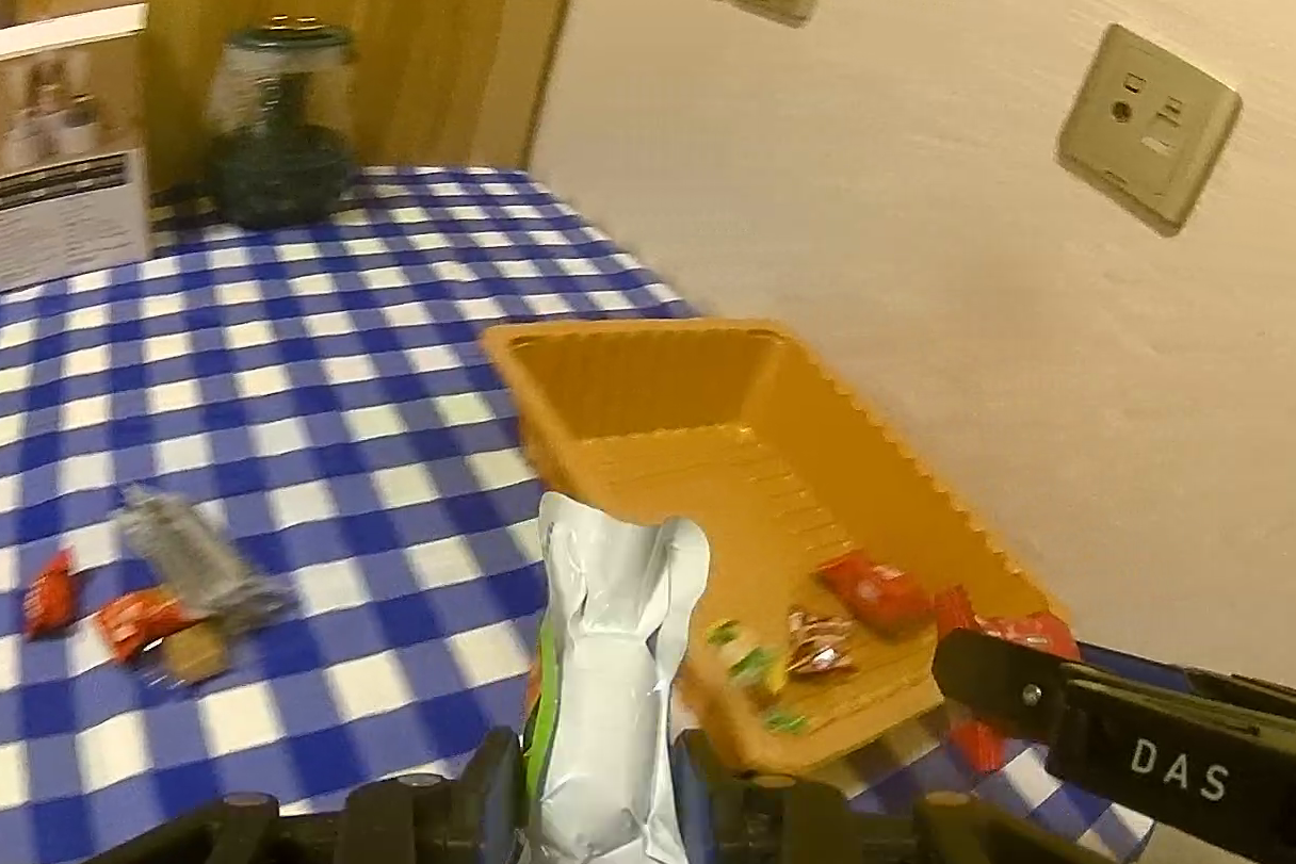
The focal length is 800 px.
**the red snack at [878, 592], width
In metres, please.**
0.033

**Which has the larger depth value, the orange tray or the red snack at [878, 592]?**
orange tray

